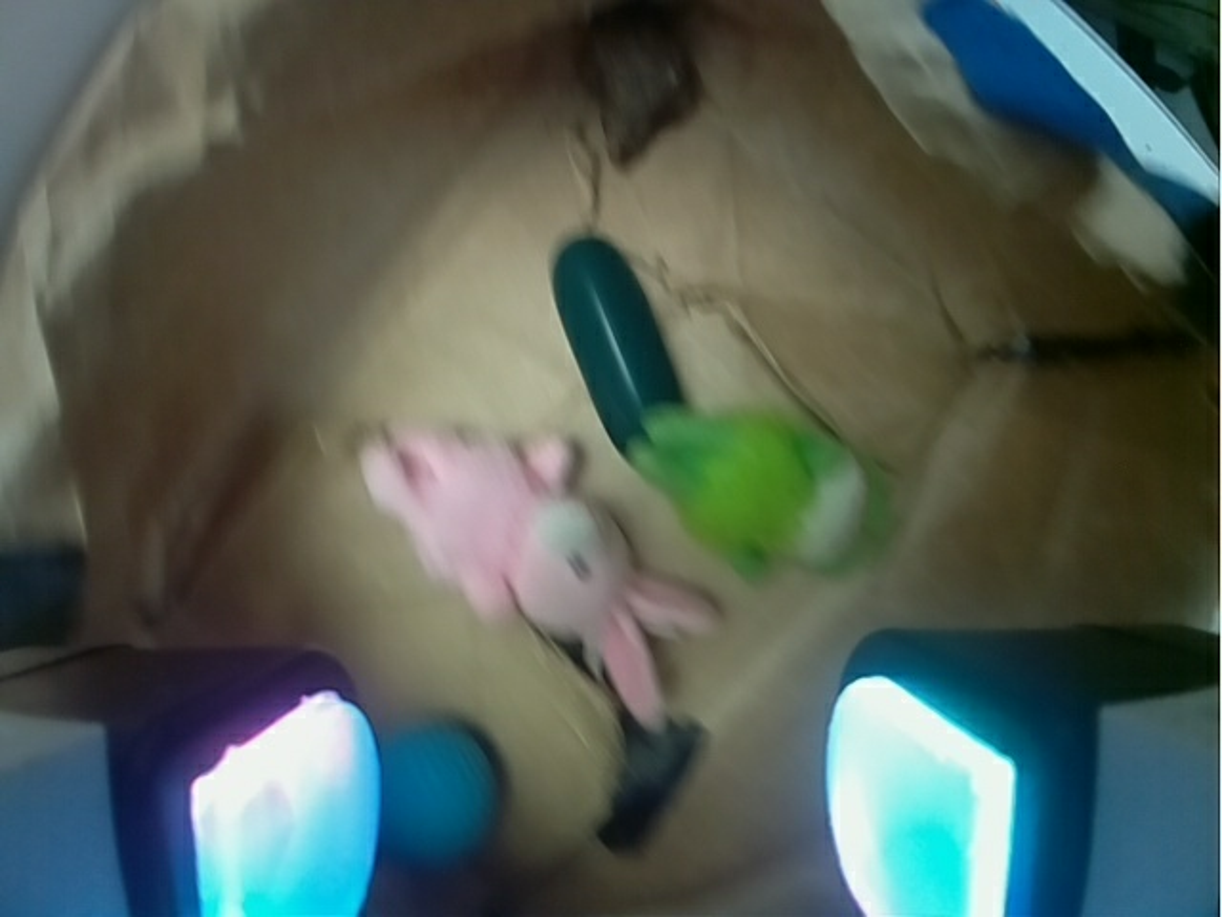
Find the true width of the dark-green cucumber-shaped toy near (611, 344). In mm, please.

About 26mm

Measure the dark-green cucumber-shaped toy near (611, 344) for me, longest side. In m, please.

About 0.057m

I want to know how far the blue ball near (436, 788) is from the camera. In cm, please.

About 17.7cm

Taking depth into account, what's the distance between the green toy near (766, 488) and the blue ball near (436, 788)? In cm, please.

About 12.5cm

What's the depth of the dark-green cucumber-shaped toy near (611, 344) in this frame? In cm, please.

About 17.9cm

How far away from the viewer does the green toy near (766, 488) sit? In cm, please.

About 16.7cm

